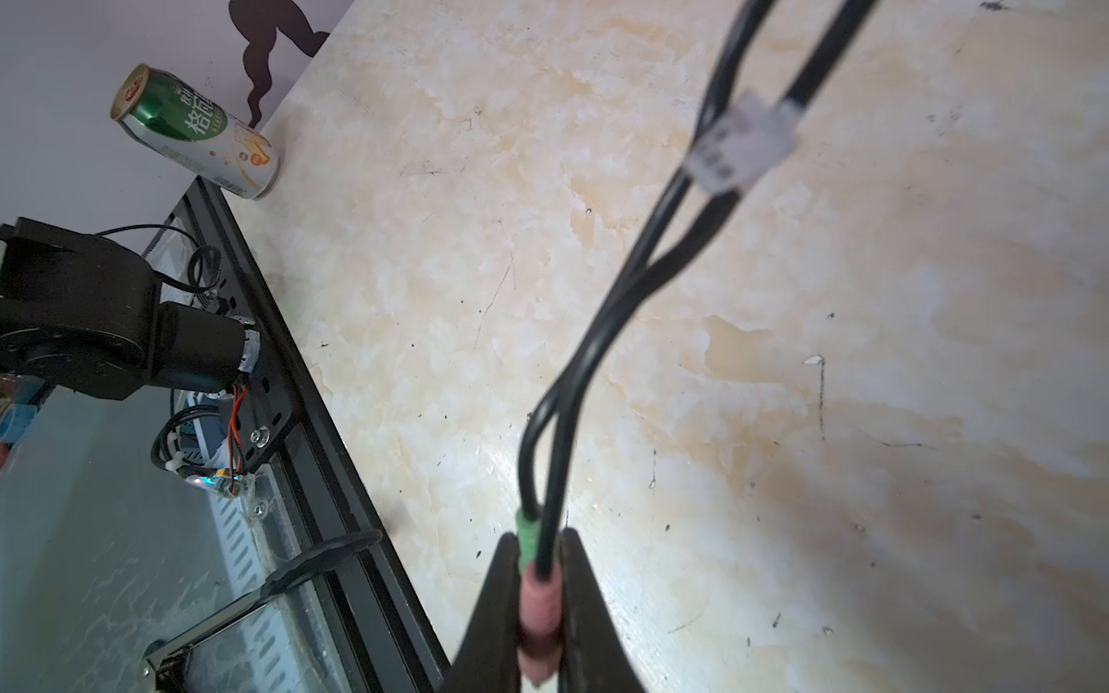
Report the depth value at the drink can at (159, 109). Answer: 33.4 cm
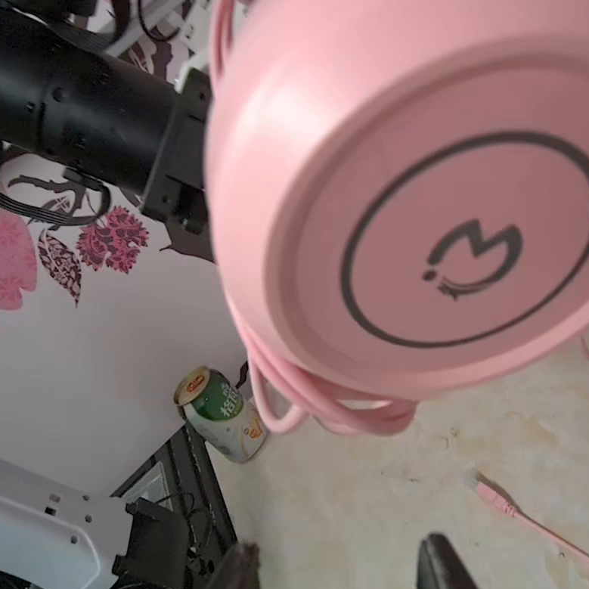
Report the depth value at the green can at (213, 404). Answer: 59.1 cm
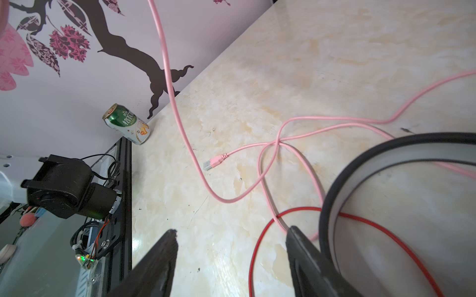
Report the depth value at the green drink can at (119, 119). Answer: 44.6 cm
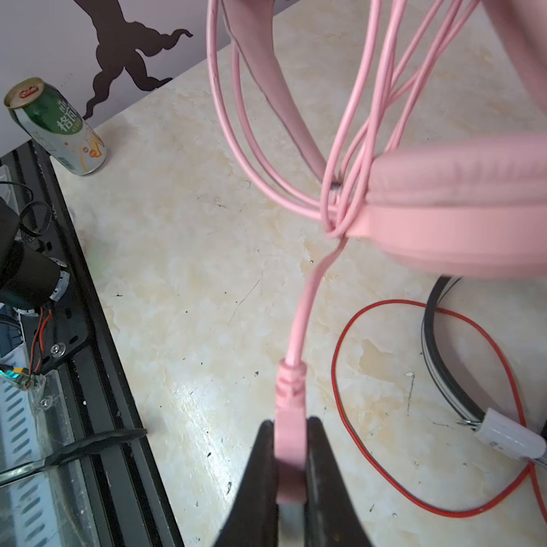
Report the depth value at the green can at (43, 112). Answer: 38.9 cm
